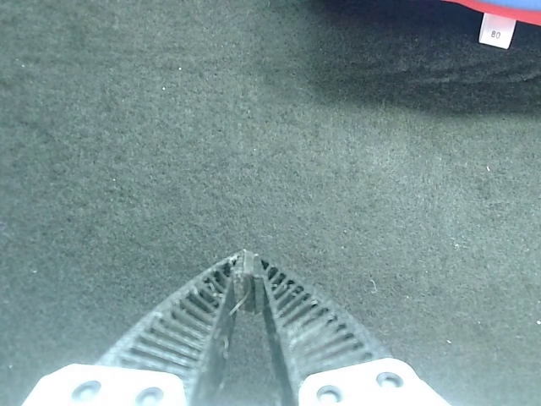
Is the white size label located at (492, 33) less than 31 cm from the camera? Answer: yes
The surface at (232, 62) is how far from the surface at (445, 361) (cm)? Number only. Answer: 15.0
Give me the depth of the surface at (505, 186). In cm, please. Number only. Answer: 16.2
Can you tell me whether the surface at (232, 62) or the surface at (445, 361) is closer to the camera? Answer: surface at (445, 361)
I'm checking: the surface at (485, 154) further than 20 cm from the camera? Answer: no
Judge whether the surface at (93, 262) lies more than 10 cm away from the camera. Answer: yes
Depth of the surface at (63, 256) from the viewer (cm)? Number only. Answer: 15.0
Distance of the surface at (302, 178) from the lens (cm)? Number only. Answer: 16.0
